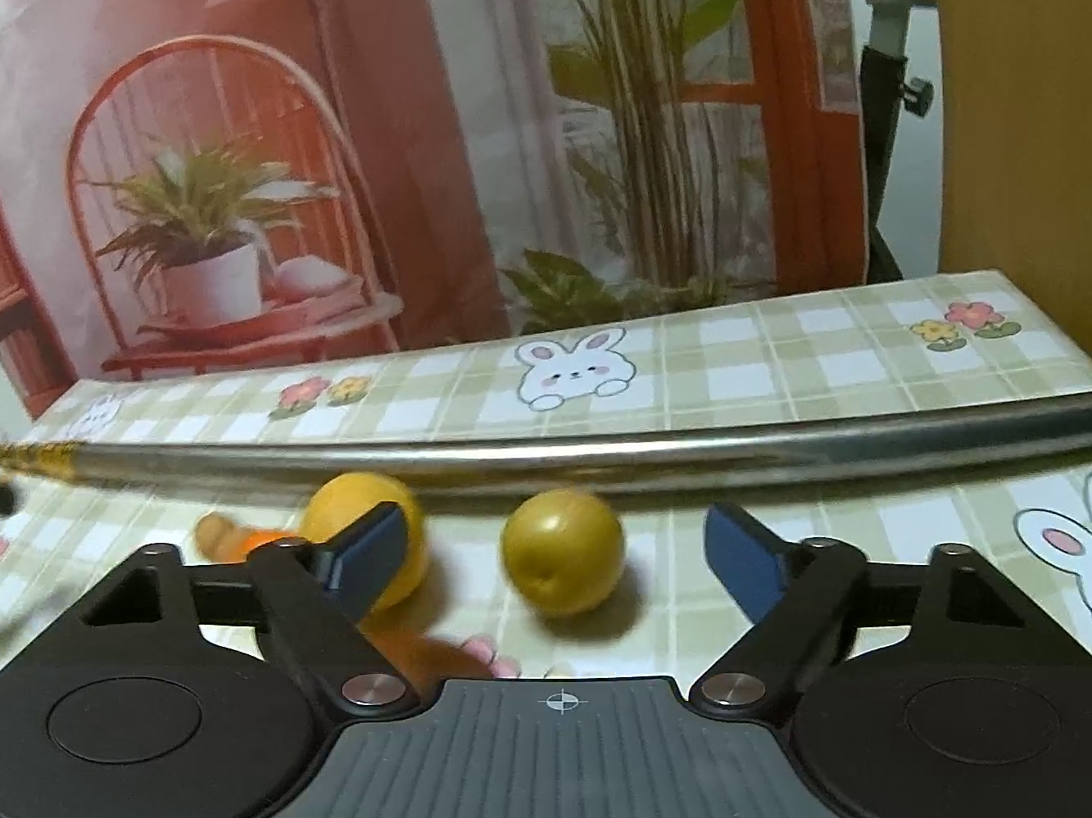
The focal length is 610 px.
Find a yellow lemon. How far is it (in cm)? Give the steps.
Position in the image: (563, 543)
Edges: (543, 493), (586, 611)
Size in pixels = √((586 - 543)² + (611 - 493)²) = 126 px
Real size ≈ 5.0 cm
Depth = focal length × real size / size in pixels = 610 × 5.0 / 126 = 24.2 cm
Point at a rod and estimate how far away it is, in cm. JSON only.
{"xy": [944, 439], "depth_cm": 24.6}
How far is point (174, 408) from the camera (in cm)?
47.6
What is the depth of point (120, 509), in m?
0.35
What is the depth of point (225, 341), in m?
0.71
